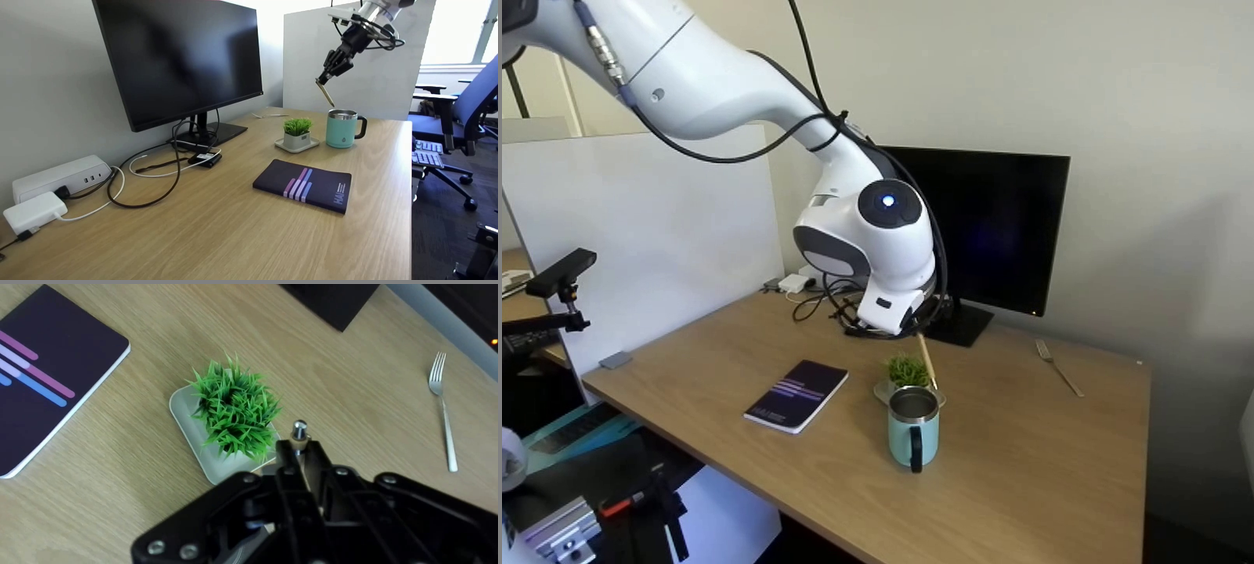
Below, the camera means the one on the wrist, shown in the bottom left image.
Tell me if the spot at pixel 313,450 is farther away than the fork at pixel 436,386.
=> no
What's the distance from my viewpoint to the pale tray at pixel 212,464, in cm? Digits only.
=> 36
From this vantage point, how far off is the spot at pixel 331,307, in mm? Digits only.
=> 457
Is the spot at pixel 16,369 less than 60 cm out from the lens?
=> yes
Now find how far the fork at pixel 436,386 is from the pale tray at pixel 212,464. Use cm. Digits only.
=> 41
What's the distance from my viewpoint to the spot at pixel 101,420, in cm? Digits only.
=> 34
